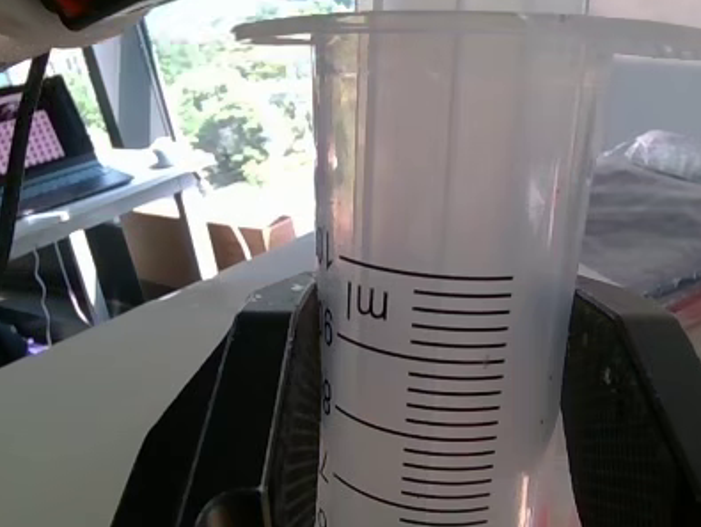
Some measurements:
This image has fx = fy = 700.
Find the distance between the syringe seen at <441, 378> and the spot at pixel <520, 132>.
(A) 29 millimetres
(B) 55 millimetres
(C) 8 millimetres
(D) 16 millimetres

A

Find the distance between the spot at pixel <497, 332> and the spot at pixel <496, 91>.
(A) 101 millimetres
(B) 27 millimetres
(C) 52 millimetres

B

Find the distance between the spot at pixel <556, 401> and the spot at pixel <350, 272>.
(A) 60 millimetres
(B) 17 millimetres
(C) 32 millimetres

C

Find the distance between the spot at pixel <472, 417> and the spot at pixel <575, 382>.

15 millimetres

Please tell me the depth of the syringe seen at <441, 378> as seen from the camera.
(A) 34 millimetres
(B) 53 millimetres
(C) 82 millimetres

C

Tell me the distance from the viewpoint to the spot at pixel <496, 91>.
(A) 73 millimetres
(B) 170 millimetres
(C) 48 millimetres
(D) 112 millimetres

A

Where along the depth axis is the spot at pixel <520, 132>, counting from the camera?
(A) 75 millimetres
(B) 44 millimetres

A

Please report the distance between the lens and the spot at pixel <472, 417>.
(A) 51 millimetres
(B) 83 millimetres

B

